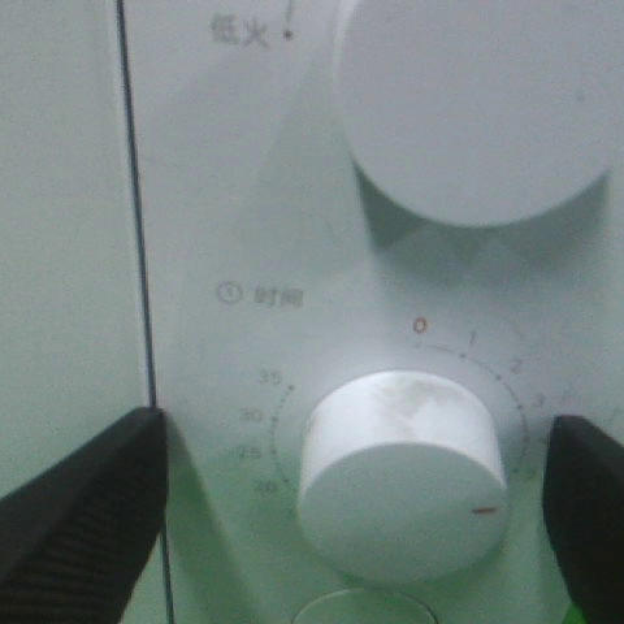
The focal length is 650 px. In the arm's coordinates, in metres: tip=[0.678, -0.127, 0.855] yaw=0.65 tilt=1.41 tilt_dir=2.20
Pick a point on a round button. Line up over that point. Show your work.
Round button: at (484, 111)
Where the gripper would land: (365, 458)
Error right in the image ≈ 0.005 m
Error up in the image ≈ -0.012 m (measured in the arm's xy plane; from this camera angle, the point appears above the landing spot)
Image right, in the arm's axes = (cos(yaw), sin(yaw)) = (cos(0.65), sin(0.65)) = (0.796, 0.605)
Image up, in the arm's axes = (-sin(yaw), cos(yaw)) = (-0.605, 0.796)
Move = error right × image right + error up × image up = 0.005 × (0.796, 0.605) + (-0.012) × (-0.605, 0.796) = (0.011, -0.007) m
Goal = tip + move = (0.678, -0.127) + (0.011, -0.007) = (0.689, -0.134) m
Length of the move = √(0.011² + (-0.007)²) = 0.013 m
Lined up to begin with (within 0.02 m)? 0.013 < 0.02, so yes
